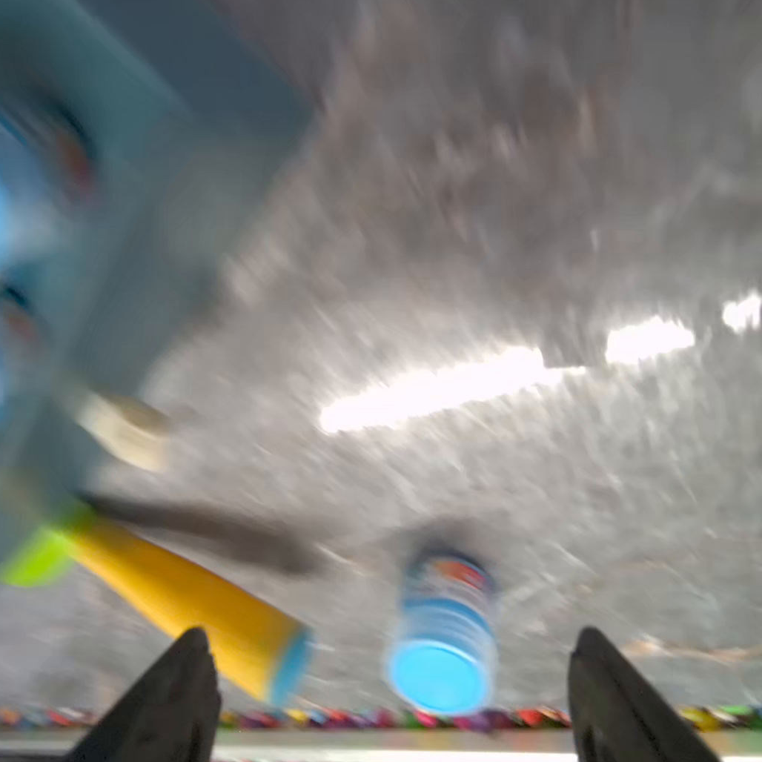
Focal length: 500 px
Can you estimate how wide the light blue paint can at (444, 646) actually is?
For the light blue paint can at (444, 646), the width is 3.1 centimeters.

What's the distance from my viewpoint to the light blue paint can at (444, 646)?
The light blue paint can at (444, 646) sits 14.9 centimeters from the camera.

